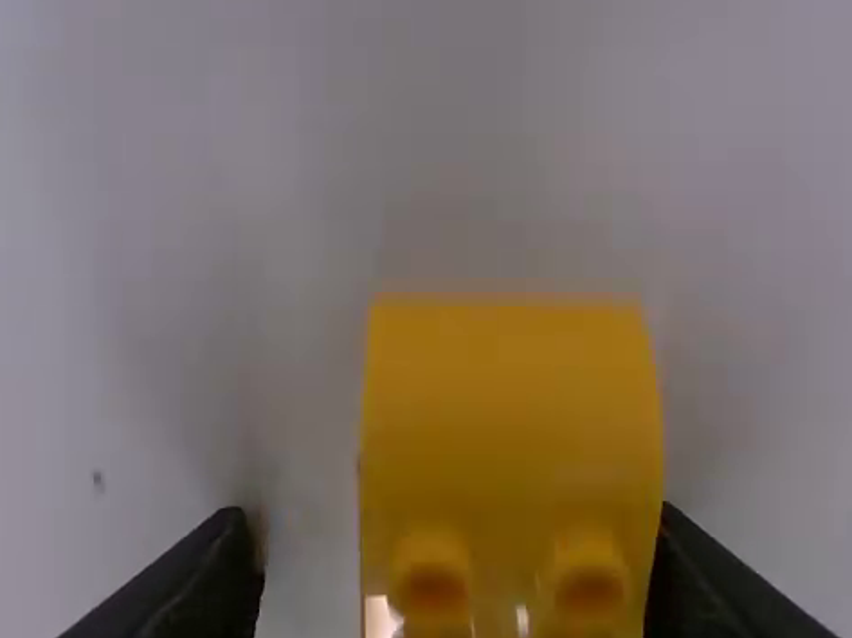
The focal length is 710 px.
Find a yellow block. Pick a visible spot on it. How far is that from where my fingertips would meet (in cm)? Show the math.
Where the fingertips would meet: pixel (446, 545), depth ≈ 9.5 cm
Yellow block: pixel (512, 406), depth ≈ 7.3 cm
Forward = object depth − fingertip depth = 7.3 − 9.5 = -2.2 cm
Right of the fingertips ≈ 0.7 cm
Down from the fingertips ≈ -2.2 cm
Distance = √(forward² + right² + down²) = √((-2.2)² + 0.7² + (-2.2)²) = 3.2 cm
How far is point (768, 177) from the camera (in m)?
0.081
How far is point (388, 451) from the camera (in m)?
0.071
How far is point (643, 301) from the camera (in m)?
0.086
